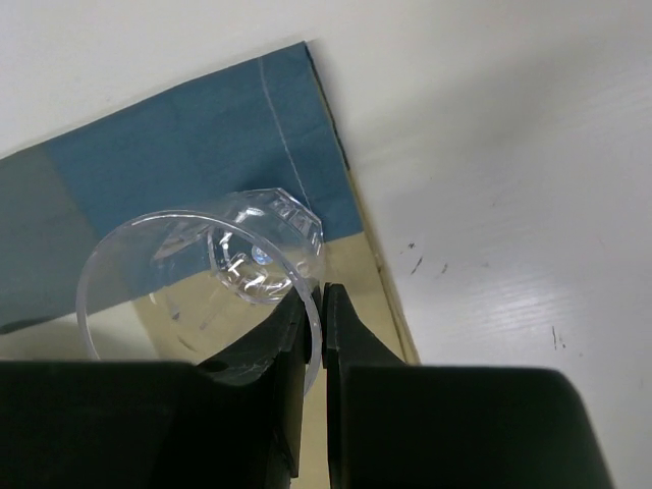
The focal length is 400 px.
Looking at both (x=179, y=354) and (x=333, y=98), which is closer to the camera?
(x=333, y=98)

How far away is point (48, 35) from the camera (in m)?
0.197

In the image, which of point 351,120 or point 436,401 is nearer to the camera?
point 436,401

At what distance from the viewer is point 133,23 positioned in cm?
19.2

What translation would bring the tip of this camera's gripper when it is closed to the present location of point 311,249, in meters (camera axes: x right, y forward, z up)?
(-0.006, 0.050, 0.015)

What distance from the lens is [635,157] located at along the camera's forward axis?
0.187 m

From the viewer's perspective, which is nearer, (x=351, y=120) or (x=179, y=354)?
(x=351, y=120)

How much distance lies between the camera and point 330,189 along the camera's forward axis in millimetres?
200

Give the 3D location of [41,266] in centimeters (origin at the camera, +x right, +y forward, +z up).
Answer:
(-17.1, 23.0, -1.4)

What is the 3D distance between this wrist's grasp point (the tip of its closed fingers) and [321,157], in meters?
0.076

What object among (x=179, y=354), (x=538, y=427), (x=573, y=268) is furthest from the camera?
(x=179, y=354)

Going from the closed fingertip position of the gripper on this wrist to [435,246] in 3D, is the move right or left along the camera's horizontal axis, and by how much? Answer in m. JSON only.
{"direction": "right", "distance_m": 0.058}

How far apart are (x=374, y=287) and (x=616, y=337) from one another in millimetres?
132

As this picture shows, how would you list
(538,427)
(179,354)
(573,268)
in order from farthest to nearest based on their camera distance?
(179,354)
(573,268)
(538,427)

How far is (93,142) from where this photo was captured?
0.678 feet

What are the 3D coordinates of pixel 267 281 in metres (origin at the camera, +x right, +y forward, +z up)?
(-0.035, 0.209, -0.021)

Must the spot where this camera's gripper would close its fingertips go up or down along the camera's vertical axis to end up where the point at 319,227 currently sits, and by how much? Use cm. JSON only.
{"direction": "up", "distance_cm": 2.6}

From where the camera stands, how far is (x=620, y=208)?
0.193 m

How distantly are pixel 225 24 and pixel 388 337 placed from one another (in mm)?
179

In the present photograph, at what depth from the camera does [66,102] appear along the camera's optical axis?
0.671 ft

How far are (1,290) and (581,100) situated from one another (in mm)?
333

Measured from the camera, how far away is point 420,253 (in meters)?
0.209

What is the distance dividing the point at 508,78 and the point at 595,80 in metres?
0.038

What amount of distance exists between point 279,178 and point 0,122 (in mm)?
154

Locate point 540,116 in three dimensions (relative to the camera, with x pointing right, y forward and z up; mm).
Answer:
(96, 186, 59)

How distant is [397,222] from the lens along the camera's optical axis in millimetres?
206

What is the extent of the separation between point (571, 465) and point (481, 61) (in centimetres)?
18.9
